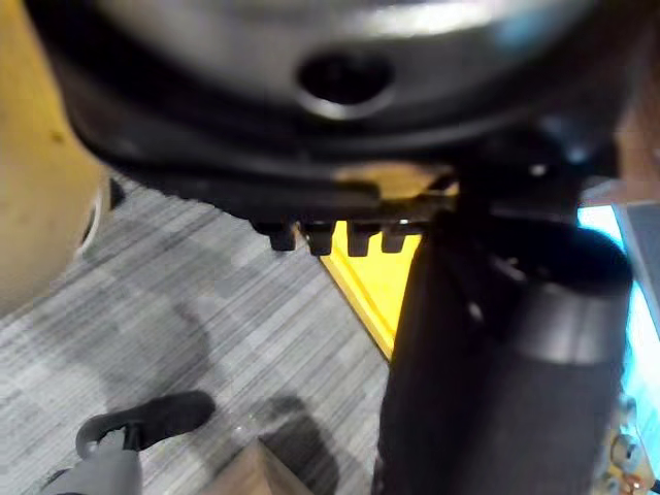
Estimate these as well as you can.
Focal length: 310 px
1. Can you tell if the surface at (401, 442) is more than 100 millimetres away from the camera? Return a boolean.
false
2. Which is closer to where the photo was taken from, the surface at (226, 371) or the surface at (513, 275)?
the surface at (513, 275)
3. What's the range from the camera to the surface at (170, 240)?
about 562 millimetres
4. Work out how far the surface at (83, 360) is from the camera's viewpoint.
about 503 millimetres
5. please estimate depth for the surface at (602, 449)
about 48 millimetres
